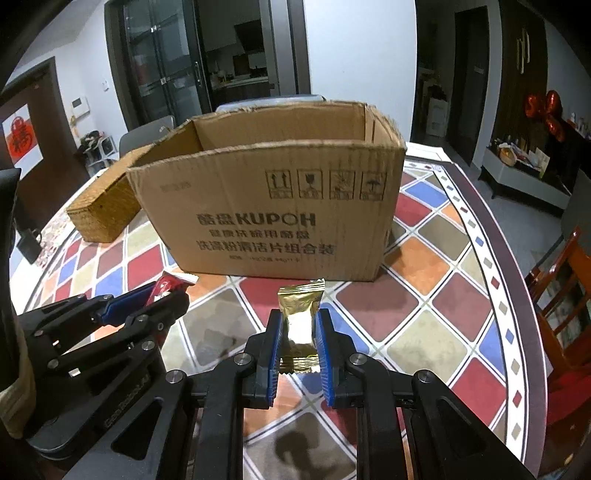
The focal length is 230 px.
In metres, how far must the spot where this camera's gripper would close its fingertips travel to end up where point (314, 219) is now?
0.077

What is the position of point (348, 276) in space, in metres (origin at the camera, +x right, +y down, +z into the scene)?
(0.050, 0.022, 0.226)

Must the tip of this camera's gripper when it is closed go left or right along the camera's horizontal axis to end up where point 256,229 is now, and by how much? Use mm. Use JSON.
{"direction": "left", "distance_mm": 36}

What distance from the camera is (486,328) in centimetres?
17.4

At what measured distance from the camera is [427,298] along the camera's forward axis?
0.212 metres

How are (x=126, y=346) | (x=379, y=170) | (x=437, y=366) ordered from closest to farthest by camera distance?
(x=126, y=346) → (x=379, y=170) → (x=437, y=366)

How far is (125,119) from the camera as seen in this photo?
4.060 feet

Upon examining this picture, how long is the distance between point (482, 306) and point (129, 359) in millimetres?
307

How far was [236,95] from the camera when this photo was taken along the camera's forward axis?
2685mm

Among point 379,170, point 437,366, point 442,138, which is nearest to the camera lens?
point 379,170

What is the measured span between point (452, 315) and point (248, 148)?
24.2 centimetres

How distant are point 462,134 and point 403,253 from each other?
3062mm

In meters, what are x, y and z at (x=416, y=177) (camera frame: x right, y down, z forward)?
(0.226, -0.148, 0.378)

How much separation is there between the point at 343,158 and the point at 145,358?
0.488ft

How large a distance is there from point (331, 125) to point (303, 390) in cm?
27.9

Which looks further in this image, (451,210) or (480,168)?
(480,168)

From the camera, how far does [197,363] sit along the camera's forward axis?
0.605 ft

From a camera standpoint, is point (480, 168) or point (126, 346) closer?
point (126, 346)

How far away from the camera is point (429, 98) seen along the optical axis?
2205 mm

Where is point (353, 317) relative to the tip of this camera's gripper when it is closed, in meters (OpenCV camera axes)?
(0.051, 0.024, 0.079)

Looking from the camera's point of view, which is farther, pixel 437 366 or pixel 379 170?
pixel 437 366

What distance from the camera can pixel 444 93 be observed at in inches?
84.02

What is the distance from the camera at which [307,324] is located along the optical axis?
4.71 inches

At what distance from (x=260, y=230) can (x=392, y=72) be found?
1.273 meters

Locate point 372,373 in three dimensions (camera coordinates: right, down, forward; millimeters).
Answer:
(25, 41, 68)

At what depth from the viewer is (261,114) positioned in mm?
236

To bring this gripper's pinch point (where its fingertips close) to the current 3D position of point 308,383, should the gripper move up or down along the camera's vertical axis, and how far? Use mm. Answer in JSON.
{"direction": "down", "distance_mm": 72}
